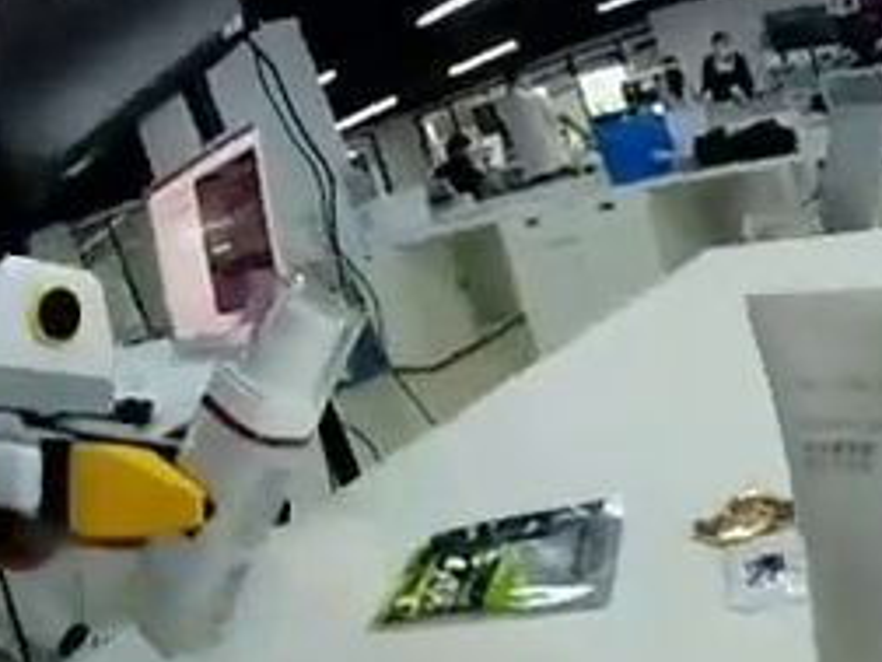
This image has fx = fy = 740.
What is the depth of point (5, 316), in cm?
26.7
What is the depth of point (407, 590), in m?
0.50
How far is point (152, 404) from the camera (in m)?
0.73
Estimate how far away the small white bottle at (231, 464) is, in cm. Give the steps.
True span ≈ 3.2 cm
Opposite edges: (186, 445), (289, 490)
Span in the image = √((289 - 186)² + (490 - 445)²) = 112 px
Depth = focal length × true span / span in the image = 740 × 3.2 / 112 = 21.1 cm
